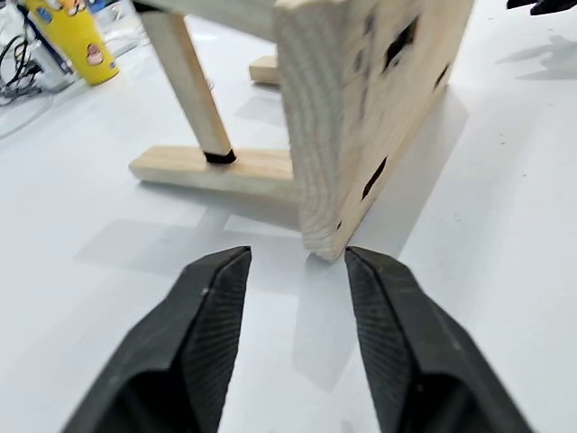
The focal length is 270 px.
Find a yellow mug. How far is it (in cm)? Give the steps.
Position in the image: (65, 22)
Edges: (56, 45), (95, 23)
Apparent size = sqrt((95 - 56)^2 + (45 - 23)^2) = 45 px
Physical size ≈ 7.6 cm
Distance = focal length * physical size / apparent size = 270 * 7.6 / 45 = 45.6 cm
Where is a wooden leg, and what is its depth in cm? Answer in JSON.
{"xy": [345, 94], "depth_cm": 8.6}
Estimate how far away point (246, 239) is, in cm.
20.9
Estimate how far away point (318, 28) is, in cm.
7.5
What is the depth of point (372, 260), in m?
0.079
